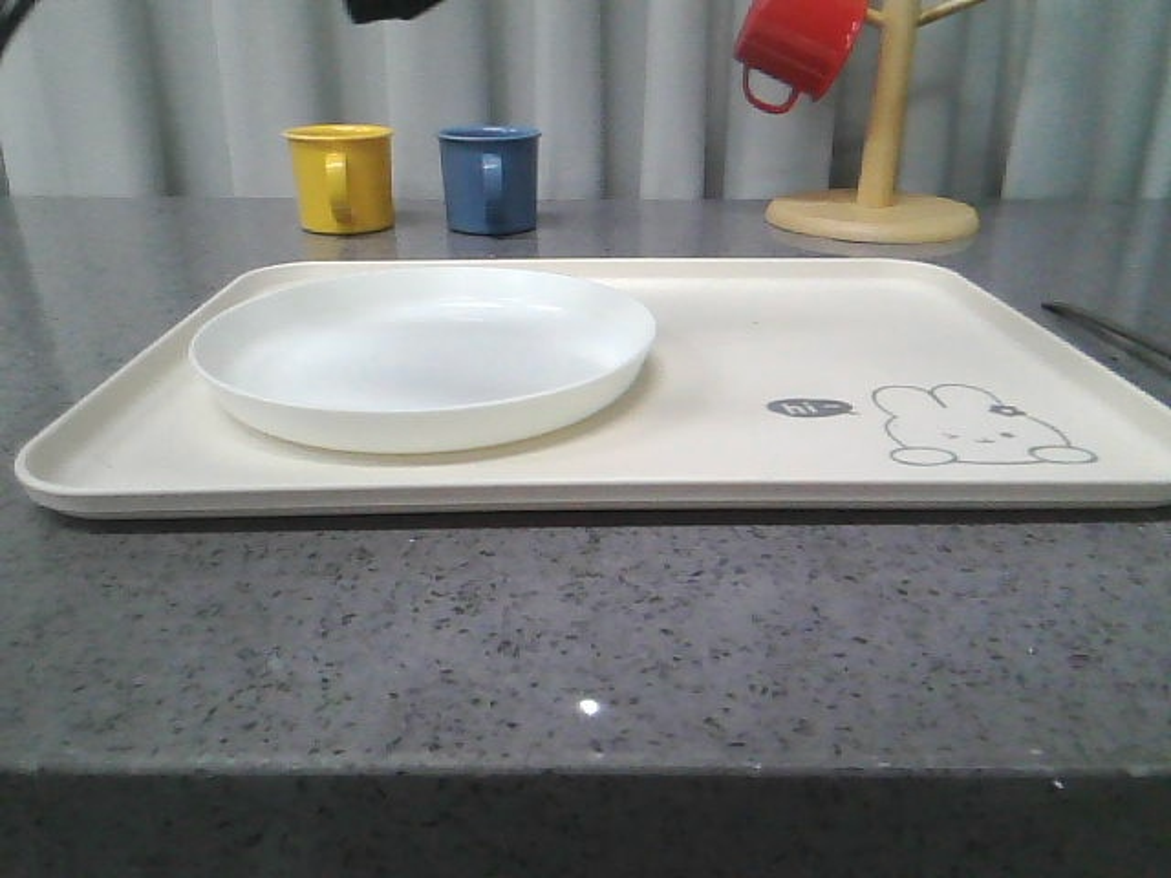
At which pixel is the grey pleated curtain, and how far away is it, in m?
(101, 99), 0.742 m
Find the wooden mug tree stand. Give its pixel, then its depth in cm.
(875, 213), 66.2 cm
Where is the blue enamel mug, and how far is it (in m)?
(489, 182), 0.605 m
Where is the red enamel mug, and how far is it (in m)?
(805, 44), 0.605 m
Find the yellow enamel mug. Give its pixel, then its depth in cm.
(343, 172), 60.2 cm
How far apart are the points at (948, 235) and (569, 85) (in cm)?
32.2
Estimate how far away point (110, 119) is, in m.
0.750
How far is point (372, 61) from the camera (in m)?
0.798
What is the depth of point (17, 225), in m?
0.844
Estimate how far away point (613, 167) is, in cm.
81.9
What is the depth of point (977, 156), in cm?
80.6
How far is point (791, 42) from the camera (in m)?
0.606
